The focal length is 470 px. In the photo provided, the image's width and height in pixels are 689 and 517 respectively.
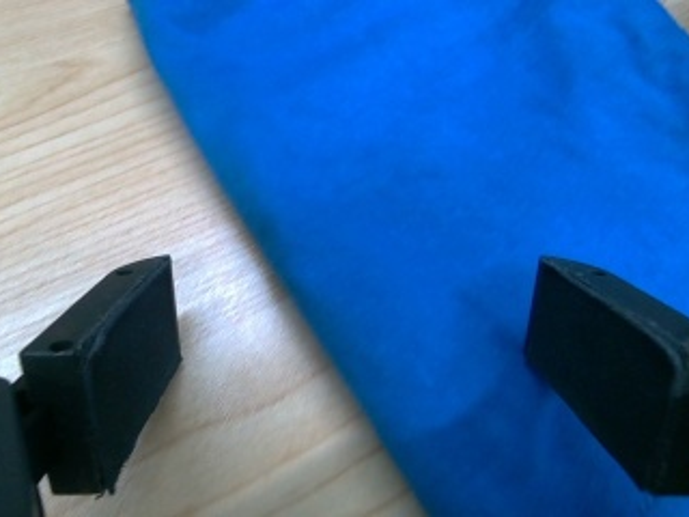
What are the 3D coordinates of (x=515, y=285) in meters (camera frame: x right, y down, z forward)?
(0.036, 0.006, 0.102)

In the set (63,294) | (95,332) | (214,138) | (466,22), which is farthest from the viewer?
(466,22)

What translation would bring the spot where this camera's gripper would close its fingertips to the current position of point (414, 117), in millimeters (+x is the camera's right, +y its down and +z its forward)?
(17, -43, 6)

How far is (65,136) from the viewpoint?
11.9 cm

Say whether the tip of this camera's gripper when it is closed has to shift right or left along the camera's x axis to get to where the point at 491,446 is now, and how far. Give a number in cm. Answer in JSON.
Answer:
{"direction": "right", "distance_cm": 2.7}

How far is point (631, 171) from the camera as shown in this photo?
0.402ft

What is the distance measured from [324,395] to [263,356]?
0.016 m

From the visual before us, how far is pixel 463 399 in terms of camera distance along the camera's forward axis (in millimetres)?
91

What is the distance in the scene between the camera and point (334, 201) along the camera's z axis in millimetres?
105

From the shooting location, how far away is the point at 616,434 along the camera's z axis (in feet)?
0.237

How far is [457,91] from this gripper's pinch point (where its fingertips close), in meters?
0.061

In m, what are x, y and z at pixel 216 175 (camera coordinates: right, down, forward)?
(-0.033, -0.022, 0.119)

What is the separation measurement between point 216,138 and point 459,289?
7.2 centimetres

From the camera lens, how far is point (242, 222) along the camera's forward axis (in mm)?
115

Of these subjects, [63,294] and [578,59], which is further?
[578,59]

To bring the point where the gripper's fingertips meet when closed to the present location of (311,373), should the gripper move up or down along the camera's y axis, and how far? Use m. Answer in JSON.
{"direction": "down", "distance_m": 0.018}

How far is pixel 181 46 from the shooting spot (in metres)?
0.132

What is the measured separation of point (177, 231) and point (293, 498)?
0.066m

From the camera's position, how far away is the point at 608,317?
74 mm

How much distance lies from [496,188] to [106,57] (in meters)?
0.117

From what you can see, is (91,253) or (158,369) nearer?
(158,369)

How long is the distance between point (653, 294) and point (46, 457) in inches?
4.64

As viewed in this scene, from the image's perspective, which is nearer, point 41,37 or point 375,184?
point 375,184

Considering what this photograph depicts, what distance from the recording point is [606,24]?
0.502 feet

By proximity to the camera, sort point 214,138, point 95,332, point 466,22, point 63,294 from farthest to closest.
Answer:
point 466,22 → point 214,138 → point 63,294 → point 95,332

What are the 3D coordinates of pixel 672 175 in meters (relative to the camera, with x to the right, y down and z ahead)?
(0.082, -0.021, 0.124)

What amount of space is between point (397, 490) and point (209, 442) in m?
0.038
